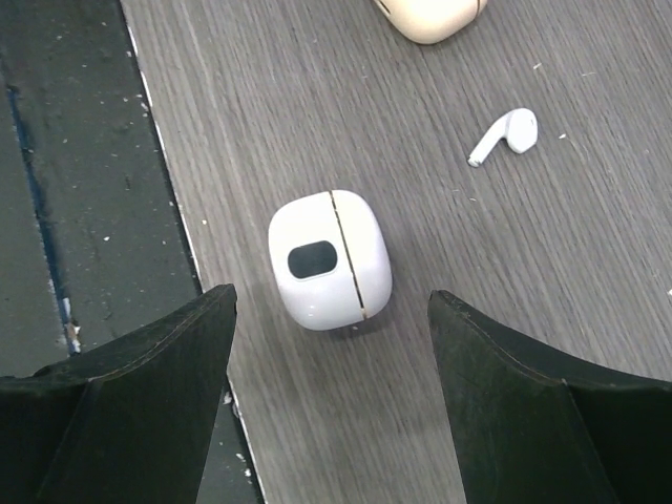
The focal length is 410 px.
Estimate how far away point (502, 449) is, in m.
0.084
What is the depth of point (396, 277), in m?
0.174
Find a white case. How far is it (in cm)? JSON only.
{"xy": [330, 257], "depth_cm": 15.2}
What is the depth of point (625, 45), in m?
0.183
